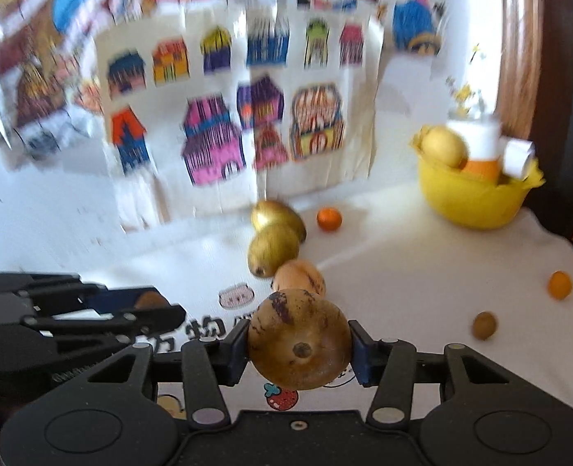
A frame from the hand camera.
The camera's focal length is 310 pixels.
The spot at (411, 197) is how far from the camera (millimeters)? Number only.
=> 464
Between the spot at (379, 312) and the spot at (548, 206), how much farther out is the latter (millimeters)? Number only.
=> 225
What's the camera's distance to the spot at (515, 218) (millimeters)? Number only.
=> 398
